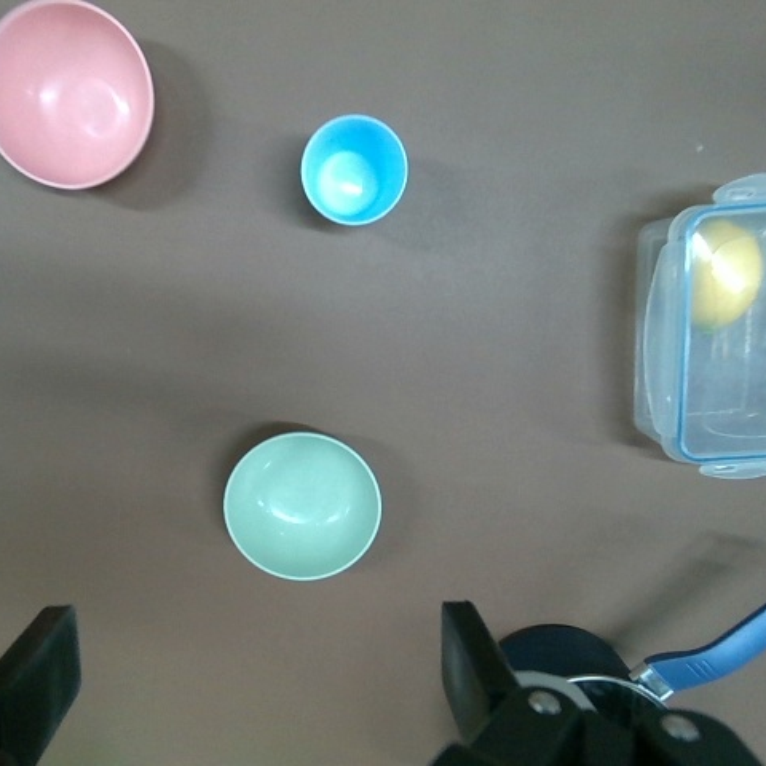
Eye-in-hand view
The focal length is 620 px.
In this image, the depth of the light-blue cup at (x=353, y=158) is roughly 51 centimeters.
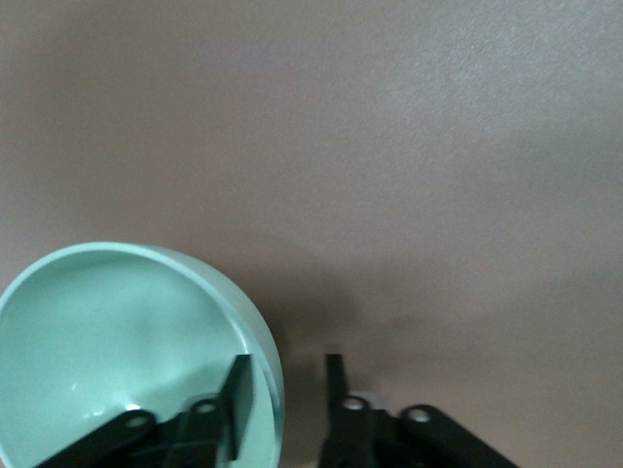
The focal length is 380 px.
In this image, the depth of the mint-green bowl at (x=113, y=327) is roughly 18 centimeters.
